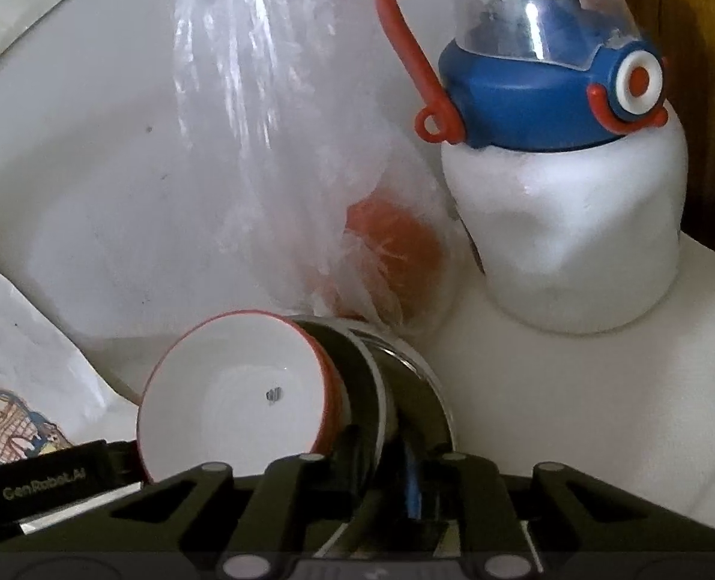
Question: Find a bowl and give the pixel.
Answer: <235, 388>

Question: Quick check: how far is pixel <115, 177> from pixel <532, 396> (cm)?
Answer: 22.9

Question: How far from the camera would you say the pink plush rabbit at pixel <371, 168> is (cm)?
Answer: not in view

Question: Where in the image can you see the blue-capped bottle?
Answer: <571, 226>

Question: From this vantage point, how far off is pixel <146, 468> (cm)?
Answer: 15.2

